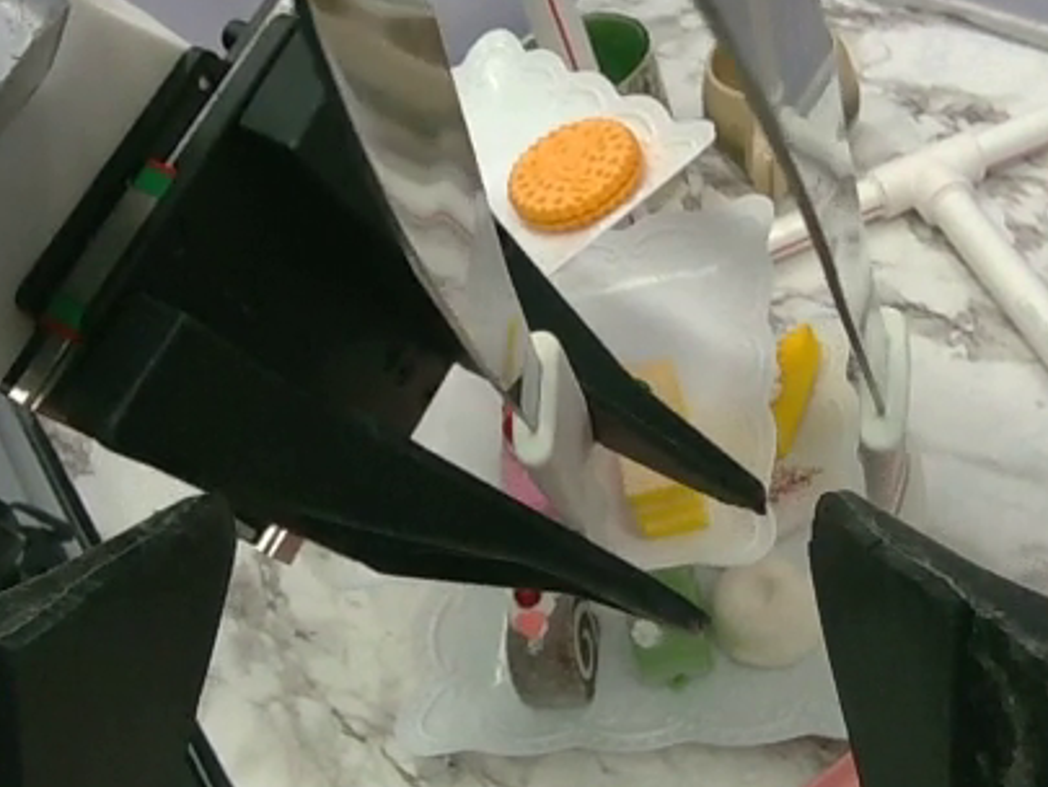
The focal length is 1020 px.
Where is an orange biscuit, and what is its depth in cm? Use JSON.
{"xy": [575, 177], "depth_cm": 35.0}
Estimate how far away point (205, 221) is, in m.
0.16
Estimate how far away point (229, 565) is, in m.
0.15
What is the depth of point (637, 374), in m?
0.46
